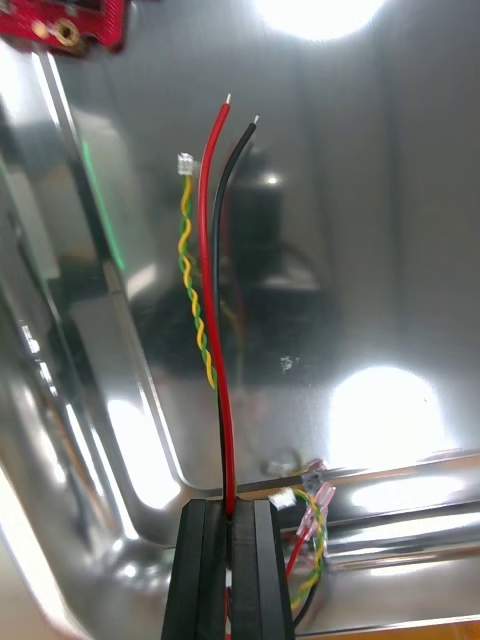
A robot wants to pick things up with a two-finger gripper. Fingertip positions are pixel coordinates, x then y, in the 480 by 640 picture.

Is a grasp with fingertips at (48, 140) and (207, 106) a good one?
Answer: No

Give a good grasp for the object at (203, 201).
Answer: [[127, 235], [282, 215]]

